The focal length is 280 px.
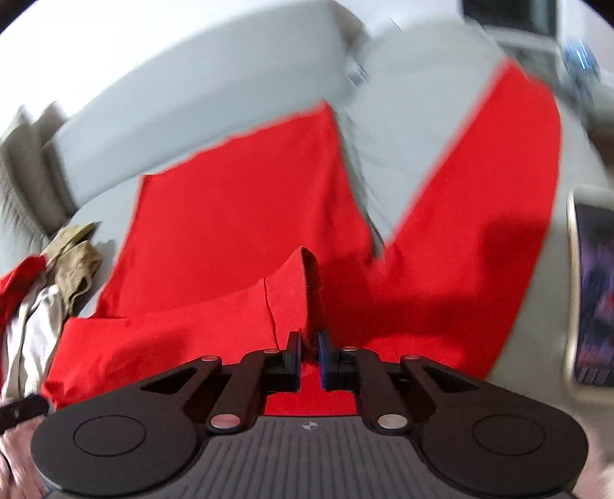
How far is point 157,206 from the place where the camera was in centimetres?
43.8

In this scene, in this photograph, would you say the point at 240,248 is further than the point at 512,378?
Yes

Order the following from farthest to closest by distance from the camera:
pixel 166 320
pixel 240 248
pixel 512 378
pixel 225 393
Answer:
1. pixel 240 248
2. pixel 166 320
3. pixel 512 378
4. pixel 225 393

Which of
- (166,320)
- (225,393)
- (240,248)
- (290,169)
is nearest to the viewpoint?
(225,393)

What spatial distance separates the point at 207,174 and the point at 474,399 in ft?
1.582

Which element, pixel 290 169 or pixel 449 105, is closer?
pixel 449 105

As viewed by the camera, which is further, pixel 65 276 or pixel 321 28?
pixel 321 28

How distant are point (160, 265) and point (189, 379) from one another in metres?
0.301

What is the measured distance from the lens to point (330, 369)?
95 millimetres

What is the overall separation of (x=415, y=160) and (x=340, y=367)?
26.6cm

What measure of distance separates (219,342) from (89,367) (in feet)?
0.593

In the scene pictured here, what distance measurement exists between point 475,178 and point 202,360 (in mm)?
266

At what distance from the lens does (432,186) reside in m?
0.252

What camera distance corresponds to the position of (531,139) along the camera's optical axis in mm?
207

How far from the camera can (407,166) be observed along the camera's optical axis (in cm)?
28.9

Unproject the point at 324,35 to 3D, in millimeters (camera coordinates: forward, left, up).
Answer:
(435, -28, 481)

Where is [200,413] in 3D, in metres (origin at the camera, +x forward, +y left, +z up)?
(0.067, 0.030, -0.038)

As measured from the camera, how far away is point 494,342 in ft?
0.553

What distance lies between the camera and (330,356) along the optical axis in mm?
102

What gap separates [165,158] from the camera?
594 millimetres

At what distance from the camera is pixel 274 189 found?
360 mm

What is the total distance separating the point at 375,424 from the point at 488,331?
0.163m

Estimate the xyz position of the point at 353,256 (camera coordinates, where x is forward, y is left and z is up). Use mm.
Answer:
(257, -39, 14)
